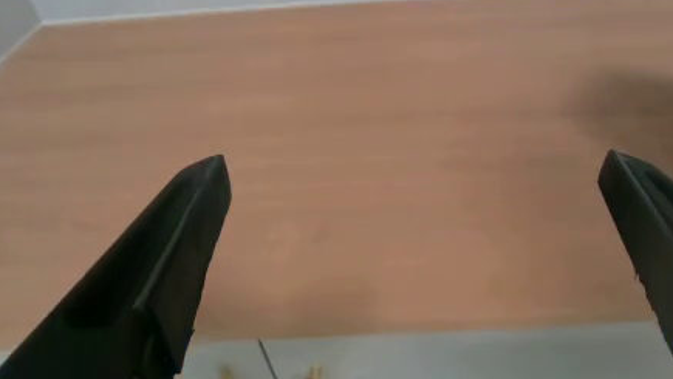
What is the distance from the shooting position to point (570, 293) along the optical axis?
35.2 centimetres

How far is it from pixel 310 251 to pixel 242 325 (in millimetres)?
80

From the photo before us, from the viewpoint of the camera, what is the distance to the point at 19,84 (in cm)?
68.5

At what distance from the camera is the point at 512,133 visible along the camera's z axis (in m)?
0.498

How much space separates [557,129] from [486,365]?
251 mm

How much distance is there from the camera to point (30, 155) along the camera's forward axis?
55.8 centimetres

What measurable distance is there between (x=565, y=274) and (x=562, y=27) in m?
0.447

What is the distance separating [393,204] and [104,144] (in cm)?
32.6

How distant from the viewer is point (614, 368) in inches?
16.33

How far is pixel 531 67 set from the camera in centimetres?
59.5

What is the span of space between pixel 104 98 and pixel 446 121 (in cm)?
41.3

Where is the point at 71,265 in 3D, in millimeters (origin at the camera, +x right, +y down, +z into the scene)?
(-217, 62, 430)

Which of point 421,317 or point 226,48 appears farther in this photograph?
point 226,48

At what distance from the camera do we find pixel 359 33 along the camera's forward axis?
0.706m

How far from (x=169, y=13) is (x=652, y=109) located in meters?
0.704

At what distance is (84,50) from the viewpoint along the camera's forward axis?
0.744 metres

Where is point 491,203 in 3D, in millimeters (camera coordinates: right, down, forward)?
(136, 12, 428)

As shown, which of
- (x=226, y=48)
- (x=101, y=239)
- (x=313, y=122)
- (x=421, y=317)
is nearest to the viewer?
(x=421, y=317)

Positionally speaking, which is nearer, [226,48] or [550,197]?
[550,197]

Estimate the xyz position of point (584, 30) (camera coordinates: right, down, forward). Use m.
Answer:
(0.340, -0.219, 0.657)

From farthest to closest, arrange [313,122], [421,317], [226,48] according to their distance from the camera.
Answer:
[226,48] → [313,122] → [421,317]

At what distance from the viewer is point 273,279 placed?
0.394 meters

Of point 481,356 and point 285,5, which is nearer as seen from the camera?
point 481,356
